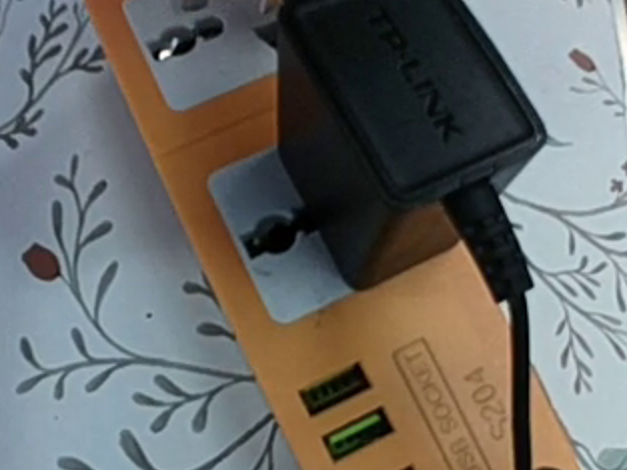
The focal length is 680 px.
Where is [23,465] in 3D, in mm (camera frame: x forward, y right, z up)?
(146, -70, -54)

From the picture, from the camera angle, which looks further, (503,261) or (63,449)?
(63,449)

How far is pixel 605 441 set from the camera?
15.3 centimetres

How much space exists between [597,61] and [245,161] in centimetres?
11.3

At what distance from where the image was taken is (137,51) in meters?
0.143

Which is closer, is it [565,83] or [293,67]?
[293,67]

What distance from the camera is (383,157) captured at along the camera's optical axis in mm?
85

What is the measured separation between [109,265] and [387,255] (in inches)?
3.21

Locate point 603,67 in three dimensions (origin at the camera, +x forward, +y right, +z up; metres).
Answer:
(0.183, 0.084, 0.050)

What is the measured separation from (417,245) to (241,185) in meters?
0.041

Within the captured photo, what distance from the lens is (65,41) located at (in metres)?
0.178

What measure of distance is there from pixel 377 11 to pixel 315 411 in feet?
0.234

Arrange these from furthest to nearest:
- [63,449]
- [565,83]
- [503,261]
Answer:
[565,83], [63,449], [503,261]

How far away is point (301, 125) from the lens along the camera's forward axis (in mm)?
105

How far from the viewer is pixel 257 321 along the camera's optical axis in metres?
0.127

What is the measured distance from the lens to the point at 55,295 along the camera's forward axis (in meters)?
0.158

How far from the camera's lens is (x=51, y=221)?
0.163 meters

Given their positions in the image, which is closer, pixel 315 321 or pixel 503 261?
pixel 503 261

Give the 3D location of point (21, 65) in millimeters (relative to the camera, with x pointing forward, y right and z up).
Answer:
(176, -81, 49)

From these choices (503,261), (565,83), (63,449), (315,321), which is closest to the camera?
(503,261)

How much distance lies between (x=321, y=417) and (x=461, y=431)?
0.027m

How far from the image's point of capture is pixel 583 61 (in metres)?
0.183

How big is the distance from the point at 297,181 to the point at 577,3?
11.9 cm
